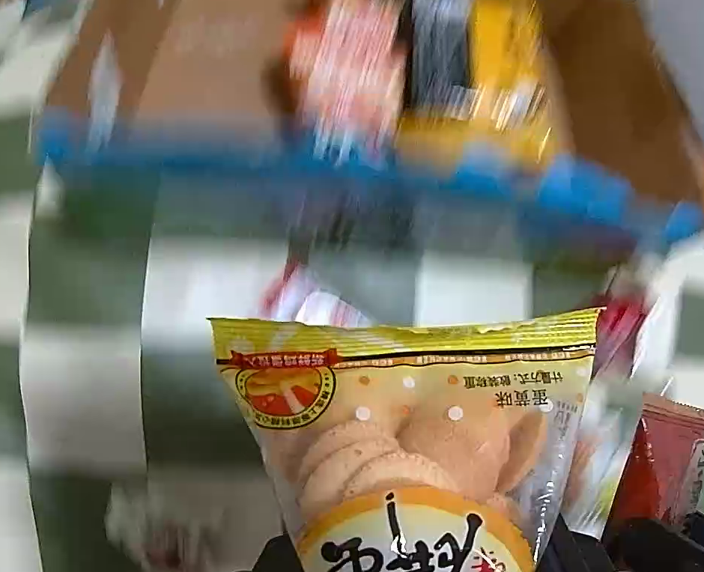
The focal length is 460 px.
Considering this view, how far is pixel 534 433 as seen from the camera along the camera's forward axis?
0.266ft

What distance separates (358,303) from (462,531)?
0.222m

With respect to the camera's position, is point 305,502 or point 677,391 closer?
point 305,502

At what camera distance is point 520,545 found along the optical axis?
7.4cm

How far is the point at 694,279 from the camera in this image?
0.387 meters

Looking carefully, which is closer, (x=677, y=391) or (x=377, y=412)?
(x=377, y=412)

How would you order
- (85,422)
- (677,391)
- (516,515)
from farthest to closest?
(677,391) → (85,422) → (516,515)

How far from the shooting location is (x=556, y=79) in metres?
0.350

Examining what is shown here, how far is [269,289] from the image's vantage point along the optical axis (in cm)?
28.6

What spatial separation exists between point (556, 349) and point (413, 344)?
0.029 meters

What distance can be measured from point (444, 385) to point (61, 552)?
28.2 centimetres

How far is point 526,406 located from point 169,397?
23.3 centimetres

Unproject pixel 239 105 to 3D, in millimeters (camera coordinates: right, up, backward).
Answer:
(-74, 117, -274)

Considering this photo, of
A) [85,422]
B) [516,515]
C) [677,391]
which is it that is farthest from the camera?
[677,391]

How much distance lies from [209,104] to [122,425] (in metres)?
0.203

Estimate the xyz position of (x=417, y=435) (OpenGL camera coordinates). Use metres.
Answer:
(0.012, -0.028, -0.083)

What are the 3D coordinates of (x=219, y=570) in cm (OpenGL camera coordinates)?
(-8.7, -16.4, -23.0)

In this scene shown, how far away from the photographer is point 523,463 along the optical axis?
79 millimetres

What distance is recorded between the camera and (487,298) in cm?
30.9

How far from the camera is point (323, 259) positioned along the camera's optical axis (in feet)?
0.969

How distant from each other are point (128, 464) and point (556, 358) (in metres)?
0.256

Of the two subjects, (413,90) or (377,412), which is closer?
(377,412)

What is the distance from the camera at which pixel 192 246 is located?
0.921 ft
